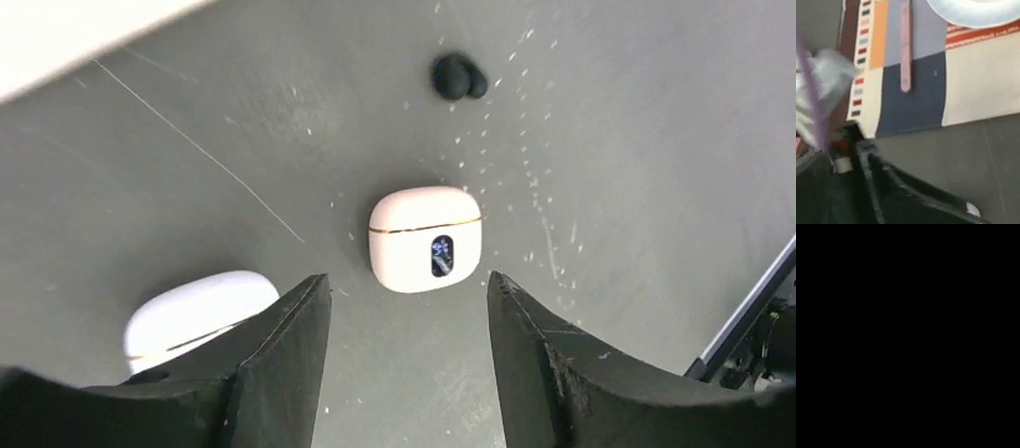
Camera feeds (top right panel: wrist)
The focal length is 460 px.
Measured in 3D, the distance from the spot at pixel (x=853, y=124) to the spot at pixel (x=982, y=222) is 11.8 cm.
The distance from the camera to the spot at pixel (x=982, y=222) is 32.1 cm.
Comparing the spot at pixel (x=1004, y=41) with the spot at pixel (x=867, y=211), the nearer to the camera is the spot at pixel (x=867, y=211).
